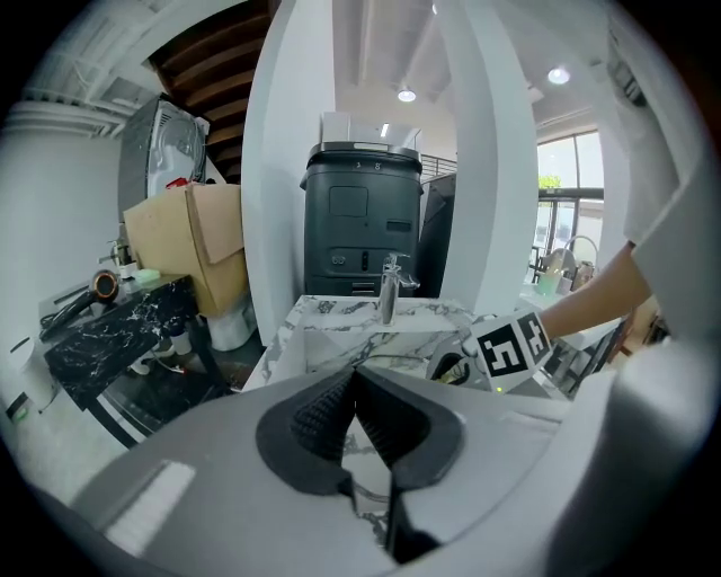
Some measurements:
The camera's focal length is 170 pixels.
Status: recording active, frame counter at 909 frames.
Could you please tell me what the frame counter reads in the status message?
909 frames
Depth to the spot at pixel [297, 366], please. I need it in cm.
32.2
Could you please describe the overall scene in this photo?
A wide fisheye view shows a bright indoor space with white pillars, a marble-patterned sink and a large dark appliance or case standing behind it. On the left are a cardboard box and a black marble-patterned table, and on the right a person's arm reaches in beside a black-and-white marker. Dark gripper jaws fill the lower middle of the view.
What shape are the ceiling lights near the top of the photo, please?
The ceiling lights look round.
Distance of the spot at pixel [426, 357] relative to the faucet located at [389, 292] in cm?
21.2
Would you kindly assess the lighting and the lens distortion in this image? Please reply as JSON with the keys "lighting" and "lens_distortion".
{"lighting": "bright", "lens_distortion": "strong fisheye with dark corners"}
Give me the depth of the spot at pixel [426, 357]. I need it in cm.
41.5
What distance is there between the spot at pixel [463, 250] and the spot at pixel [277, 264] in cm?
80.5
